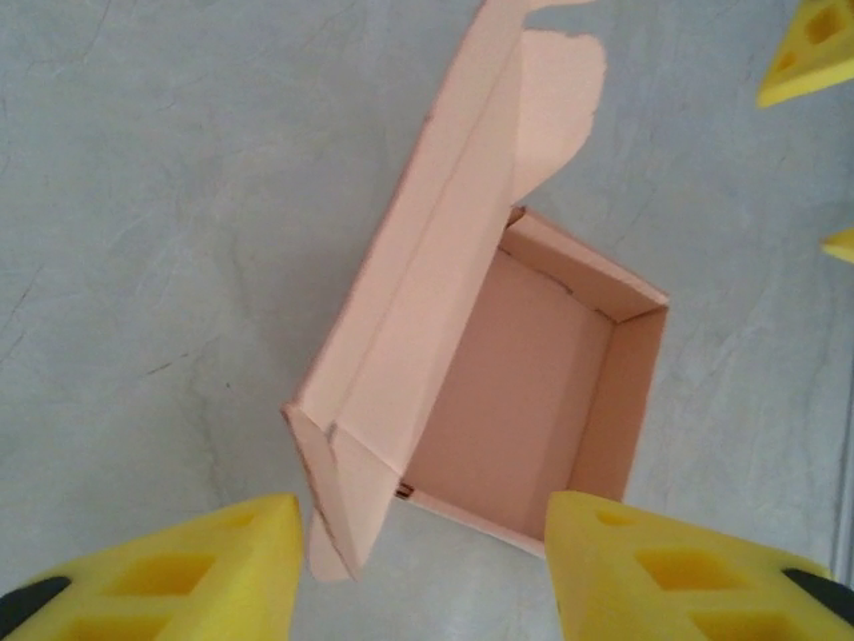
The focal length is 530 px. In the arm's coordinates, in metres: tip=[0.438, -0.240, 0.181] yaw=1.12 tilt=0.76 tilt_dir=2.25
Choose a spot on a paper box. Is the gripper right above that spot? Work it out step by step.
Paper box: pixel (475, 386)
Spot straight below the gripper: (290, 473)
Error right in the image ≈ 0.094 m
Error up in the image ≈ 0.042 m
Image right, in the arm's axes = (cos(yaw), sin(yaw)) = (cos(1.12), sin(1.12)) = (0.436, 0.900)
Image up, in the arm's axes = (-sin(yaw), cos(yaw)) = (-0.900, 0.436)
Move = error right × image right + error up × image up = 0.094 × (0.436, 0.900) + 0.042 × (-0.900, 0.436) = (0.003, 0.103) m
Target = tip + move = (0.438, -0.240) + (0.003, 0.103) = (0.441, -0.137) m
Length of the move = √(0.003² + 0.103²) = 0.103 m
Lined up (within 0.02 m)? 0.103 ≥ 0.02, so no
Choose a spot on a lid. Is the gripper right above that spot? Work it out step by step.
Lid: pixel (511, 116)
Spot straight below the gripper: (290, 473)
Error right in the image ≈ 0.058 m
Error up in the image ≈ 0.130 m
Image right, in the arm's axes = (cos(yaw), sin(yaw)) = (cos(1.12), sin(1.12)) = (0.436, 0.900)
Image up, in the arm's axes = (-sin(yaw), cos(yaw)) = (-0.900, 0.436)
Move = error right × image right + error up × image up = 0.058 × (0.436, 0.900) + 0.130 × (-0.900, 0.436) = (-0.092, 0.109) m
Target = tip + move = (0.438, -0.240) + (-0.092, 0.109) = (0.346, -0.131) m
Length of the move = √((-0.092)² + 0.109²) = 0.143 m
Lined up (within 0.02 m)? 0.143 ≥ 0.02, so no
